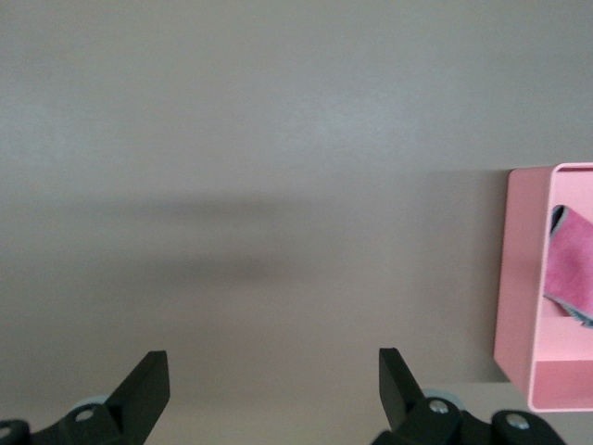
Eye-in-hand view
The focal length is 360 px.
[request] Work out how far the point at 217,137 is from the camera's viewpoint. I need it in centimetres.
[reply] 49.1 centimetres
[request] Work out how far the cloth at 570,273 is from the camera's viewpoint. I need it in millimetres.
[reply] 517 millimetres
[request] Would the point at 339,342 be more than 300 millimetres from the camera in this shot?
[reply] yep
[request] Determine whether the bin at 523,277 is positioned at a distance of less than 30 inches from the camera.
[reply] yep
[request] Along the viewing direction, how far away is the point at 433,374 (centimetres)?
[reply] 56.0 centimetres
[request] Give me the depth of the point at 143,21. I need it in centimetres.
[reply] 46.3 centimetres
